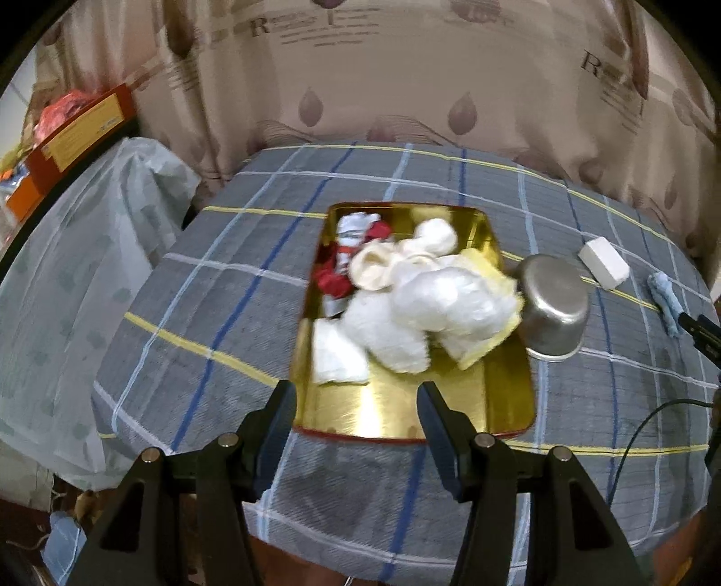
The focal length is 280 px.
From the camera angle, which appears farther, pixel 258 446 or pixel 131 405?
pixel 131 405

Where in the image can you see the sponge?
[604, 264]

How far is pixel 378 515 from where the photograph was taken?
16.4 cm

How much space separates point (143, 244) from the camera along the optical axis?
59.8 cm

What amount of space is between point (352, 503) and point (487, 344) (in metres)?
0.16

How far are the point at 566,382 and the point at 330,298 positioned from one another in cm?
24.3

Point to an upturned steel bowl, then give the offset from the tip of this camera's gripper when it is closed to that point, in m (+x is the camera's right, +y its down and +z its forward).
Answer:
[552, 309], offset (0.184, -0.036, 0.079)

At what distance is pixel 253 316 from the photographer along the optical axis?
272 mm

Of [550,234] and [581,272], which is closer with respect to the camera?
[581,272]

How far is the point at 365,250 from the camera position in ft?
0.68

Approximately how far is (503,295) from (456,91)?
407 millimetres

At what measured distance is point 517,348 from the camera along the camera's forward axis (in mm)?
192

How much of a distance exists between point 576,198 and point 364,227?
17.41 inches

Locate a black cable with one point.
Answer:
[636, 432]

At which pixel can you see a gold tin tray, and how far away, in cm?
(509,406), 18.7 cm

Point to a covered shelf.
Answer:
(81, 253)

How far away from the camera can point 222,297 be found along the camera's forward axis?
29.0 centimetres

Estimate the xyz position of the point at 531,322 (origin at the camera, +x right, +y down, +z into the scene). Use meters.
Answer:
(0.167, 0.012, 0.225)

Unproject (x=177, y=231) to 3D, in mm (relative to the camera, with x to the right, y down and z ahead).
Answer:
(-566, -254, 732)

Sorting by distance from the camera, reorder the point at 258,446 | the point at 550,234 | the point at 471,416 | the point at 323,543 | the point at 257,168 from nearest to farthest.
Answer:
the point at 258,446
the point at 323,543
the point at 471,416
the point at 550,234
the point at 257,168

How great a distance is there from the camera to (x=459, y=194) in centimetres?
36.6

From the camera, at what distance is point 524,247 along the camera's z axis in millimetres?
308
